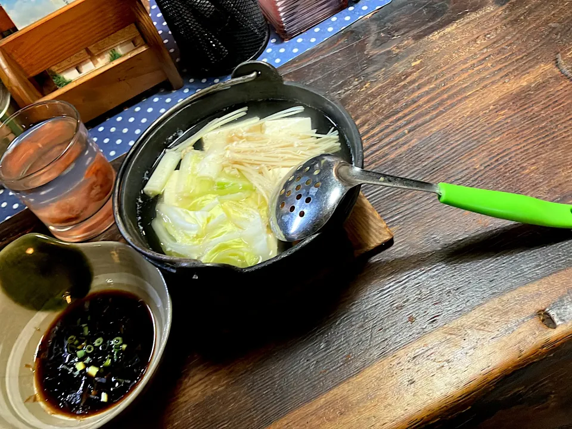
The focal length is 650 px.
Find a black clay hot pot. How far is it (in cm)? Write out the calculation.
Pixel: (193, 117)
Opposite edges: (117, 222), (319, 93)
Size in the image = sqrt((319 - 117)^2 + (222 - 93)^2) = 240 px
Real size ≈ 20.0 cm
Distance from the camera = focal length * real size / size in the image = 650 * 20.0 / 240 = 54.2 cm
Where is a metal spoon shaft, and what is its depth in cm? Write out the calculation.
Pixel: (381, 180)
Opposite edges: (336, 171), (438, 189)
Size in the image = sqrt((438 - 336)^2 + (189 - 171)^2) = 104 px
Real size ≈ 7.4 cm
Distance from the camera = focal length * real size / size in the image = 650 * 7.4 / 104 = 46.2 cm
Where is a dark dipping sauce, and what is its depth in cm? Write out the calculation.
Pixel: (95, 353)
Opposite edges: (49, 407), (140, 300)
Size in the image = sqrt((140 - 49)^2 + (407 - 300)^2) = 140 px
Real size ≈ 10.4 cm
Distance from the camera = focal length * real size / size in the image = 650 * 10.4 / 140 = 48.3 cm
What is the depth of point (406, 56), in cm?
63.1
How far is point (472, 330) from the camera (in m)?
0.459
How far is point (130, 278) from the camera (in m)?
0.502
